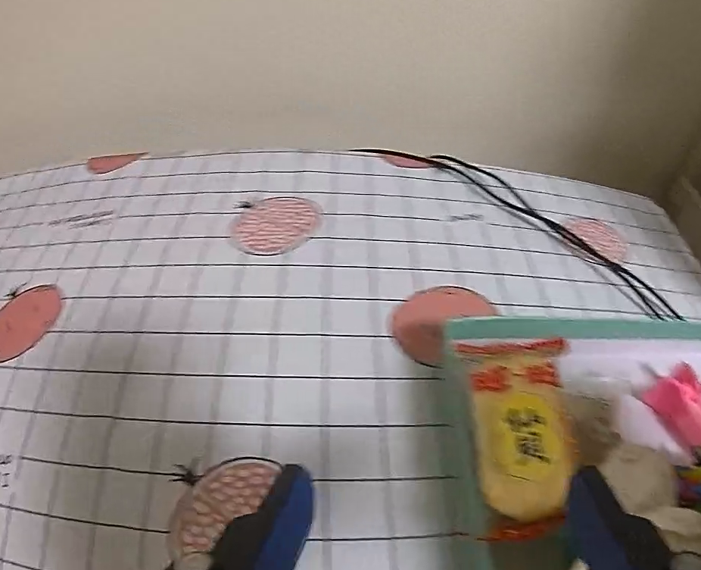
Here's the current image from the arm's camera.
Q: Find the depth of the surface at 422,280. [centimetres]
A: approximately 29.5 cm
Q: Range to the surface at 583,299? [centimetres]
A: approximately 29.2 cm
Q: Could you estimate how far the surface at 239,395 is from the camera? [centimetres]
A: approximately 22.9 cm
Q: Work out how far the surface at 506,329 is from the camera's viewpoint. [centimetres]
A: approximately 23.4 cm
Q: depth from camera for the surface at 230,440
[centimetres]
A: approximately 21.1 cm
